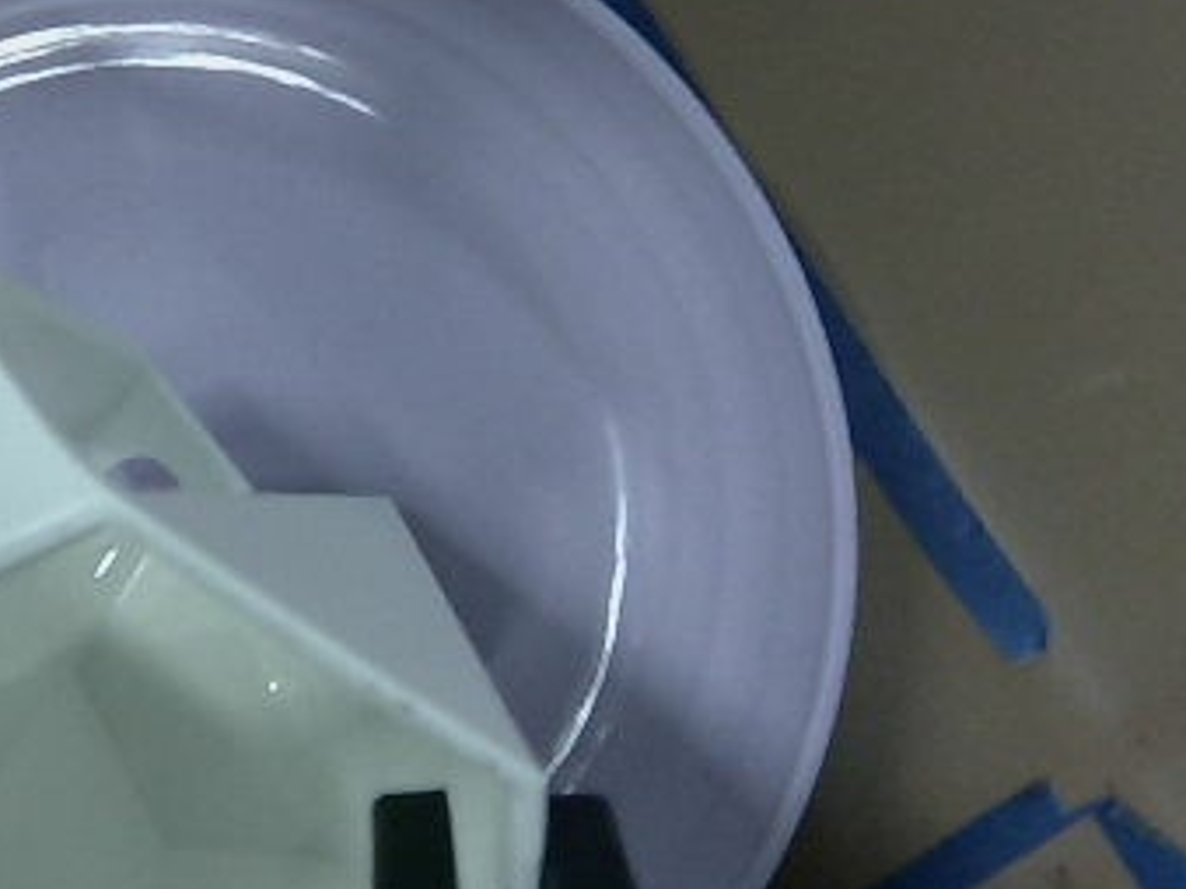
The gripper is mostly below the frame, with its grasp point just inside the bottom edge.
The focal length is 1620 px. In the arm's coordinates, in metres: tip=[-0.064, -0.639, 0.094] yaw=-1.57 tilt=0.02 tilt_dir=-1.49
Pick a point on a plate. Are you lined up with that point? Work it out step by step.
Plate: pixel (260, 106)
Where the gripper would land: (453, 614)
Error right in the image ≈ -0.028 m
Error up in the image ≈ 0.077 m
Image right, in the arm's axes = (cos(yaw), sin(yaw)) = (cos(-1.57), sin(-1.57)) = (0.001, -1.000)
Image up, in the arm's axes = (-sin(yaw), cos(yaw)) = (1.000, 0.001)
Move = error right × image right + error up × image up = -0.028 × (0.001, -1.000) + 0.077 × (1.000, 0.001) = (0.077, 0.028) m
Target = tip + move = (-0.064, -0.639) + (0.077, 0.028) = (0.013, -0.611) m
Length of the move = √(0.077² + 0.028²) = 0.082 m
Lined up (within 0.02 m)? 0.082 ≥ 0.02, so no
